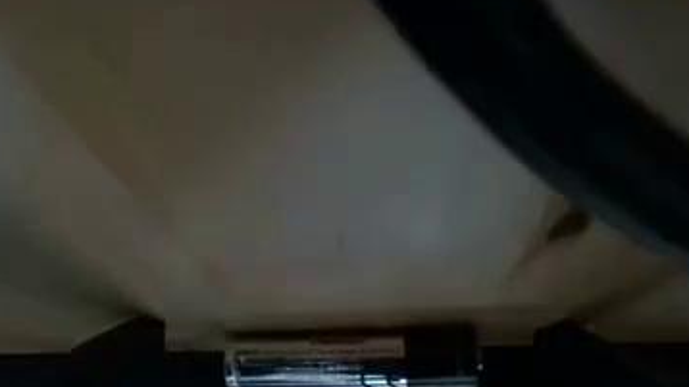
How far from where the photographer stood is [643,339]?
112mm

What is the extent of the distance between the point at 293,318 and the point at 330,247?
29 millimetres

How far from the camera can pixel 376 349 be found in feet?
0.345

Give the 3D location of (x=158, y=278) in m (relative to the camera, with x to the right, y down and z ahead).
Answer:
(-0.027, 0.012, 0.088)

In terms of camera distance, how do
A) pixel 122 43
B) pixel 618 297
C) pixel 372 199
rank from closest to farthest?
1. pixel 122 43
2. pixel 372 199
3. pixel 618 297

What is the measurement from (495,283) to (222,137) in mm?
49

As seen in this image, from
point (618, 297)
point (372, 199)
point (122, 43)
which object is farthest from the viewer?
point (618, 297)

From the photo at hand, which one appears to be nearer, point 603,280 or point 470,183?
point 470,183

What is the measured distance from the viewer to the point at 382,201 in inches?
2.69

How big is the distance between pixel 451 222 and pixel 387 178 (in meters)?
0.013

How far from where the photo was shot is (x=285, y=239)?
0.077 m

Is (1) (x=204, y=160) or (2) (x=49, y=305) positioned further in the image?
(2) (x=49, y=305)

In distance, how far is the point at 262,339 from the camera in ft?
0.367

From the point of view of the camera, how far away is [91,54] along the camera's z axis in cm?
4.8

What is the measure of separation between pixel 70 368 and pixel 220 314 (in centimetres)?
2.8

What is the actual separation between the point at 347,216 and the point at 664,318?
0.204 ft

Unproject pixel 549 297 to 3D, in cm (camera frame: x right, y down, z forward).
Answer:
(3.0, 1.6, 9.4)

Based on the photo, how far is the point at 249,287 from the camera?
9.1cm

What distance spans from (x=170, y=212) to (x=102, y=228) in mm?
10

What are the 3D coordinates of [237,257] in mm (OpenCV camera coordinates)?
(-14, 8, 81)

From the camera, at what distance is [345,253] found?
80 mm

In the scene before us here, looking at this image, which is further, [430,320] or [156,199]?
[430,320]

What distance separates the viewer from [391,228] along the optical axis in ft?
0.243
